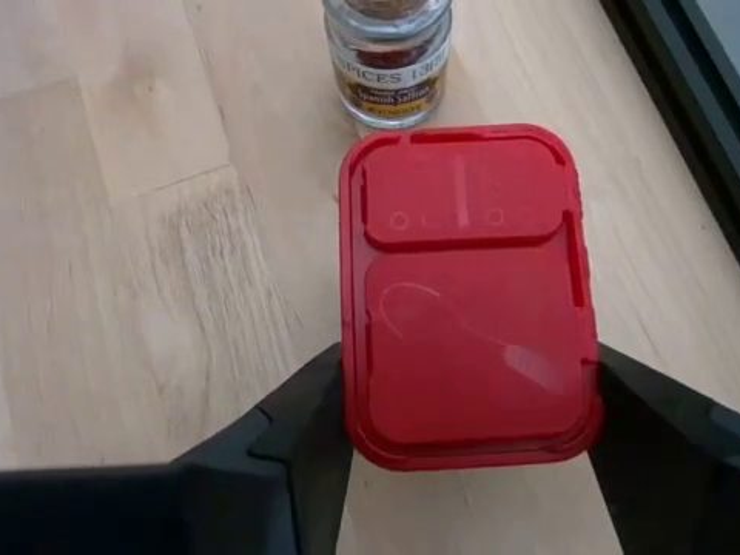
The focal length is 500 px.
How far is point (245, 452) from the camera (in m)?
0.06
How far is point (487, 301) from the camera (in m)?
0.09
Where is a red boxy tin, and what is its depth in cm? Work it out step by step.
Pixel: (470, 329)
Edges: (455, 128), (477, 466)
Size in pixels = √((477 - 455)² + (466 - 128)²) = 339 px
True size ≈ 6.4 cm
Depth = focal length × true size / size in pixels = 500 × 6.4 / 339 = 9.4 cm
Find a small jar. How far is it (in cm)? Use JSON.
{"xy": [389, 33], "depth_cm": 14.1}
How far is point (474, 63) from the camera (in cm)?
19.6
